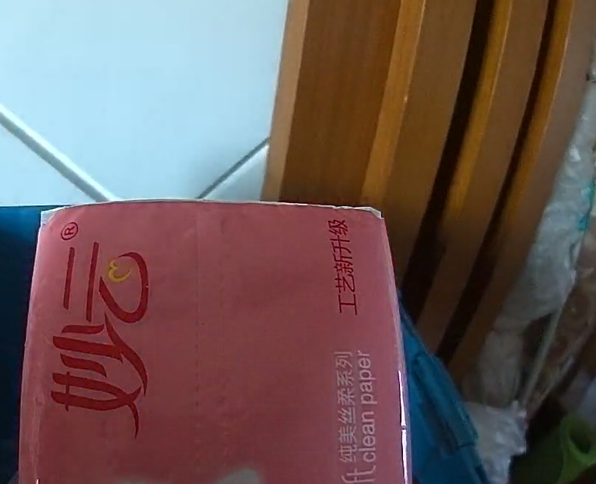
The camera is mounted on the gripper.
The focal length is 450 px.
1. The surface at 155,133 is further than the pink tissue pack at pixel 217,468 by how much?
47.8 centimetres.
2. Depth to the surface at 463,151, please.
60.5 centimetres.
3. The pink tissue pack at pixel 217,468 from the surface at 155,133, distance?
54.0 centimetres.
